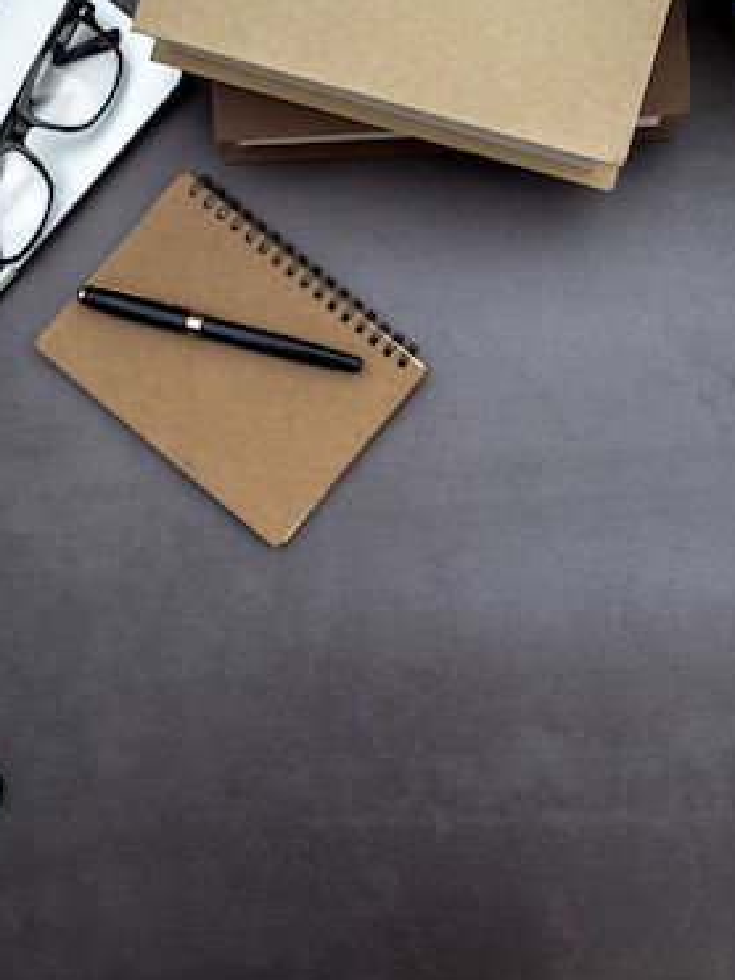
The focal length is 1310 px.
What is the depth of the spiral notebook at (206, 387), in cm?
84.0
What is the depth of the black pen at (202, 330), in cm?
82.9
